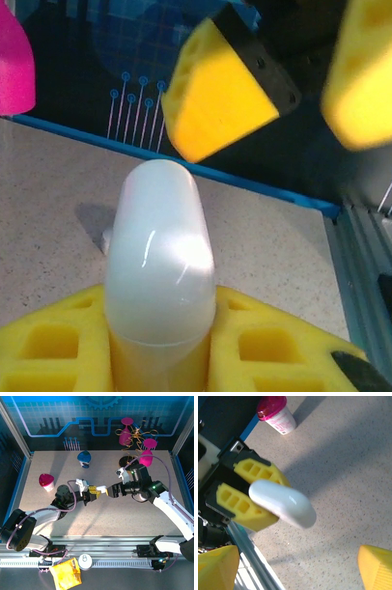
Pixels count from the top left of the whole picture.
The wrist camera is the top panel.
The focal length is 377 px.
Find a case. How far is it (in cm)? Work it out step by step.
Position in the image: (161, 260)
Edges: (105, 281), (215, 281)
Size in pixels = 215 - 105 = 110 px
Physical size ~ 2.0 cm
Depth = focal length * physical size / size in pixels = 377 * 2.0 / 110 = 6.9 cm
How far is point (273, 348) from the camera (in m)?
0.069
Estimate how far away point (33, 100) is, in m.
0.441
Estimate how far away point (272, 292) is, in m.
0.438
